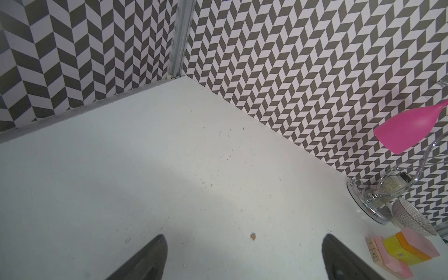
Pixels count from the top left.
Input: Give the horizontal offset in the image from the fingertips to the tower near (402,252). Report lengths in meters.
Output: Right 0.336 m.
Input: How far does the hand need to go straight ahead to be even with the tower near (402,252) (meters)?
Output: 0.139 m.
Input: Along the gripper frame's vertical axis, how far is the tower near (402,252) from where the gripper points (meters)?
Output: Down 0.228 m.
